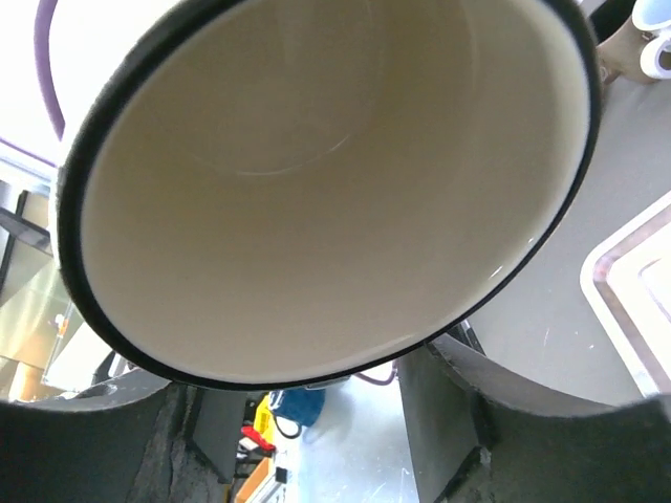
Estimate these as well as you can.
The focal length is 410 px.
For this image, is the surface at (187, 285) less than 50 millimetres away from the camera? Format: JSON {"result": false}
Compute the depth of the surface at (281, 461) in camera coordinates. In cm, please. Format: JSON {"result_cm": 86.1}
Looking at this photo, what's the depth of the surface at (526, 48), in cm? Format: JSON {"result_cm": 6.3}
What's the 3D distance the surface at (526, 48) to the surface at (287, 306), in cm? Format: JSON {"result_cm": 6.8}
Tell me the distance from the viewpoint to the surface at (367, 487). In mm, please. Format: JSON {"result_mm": 570}
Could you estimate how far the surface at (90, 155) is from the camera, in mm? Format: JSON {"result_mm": 47}
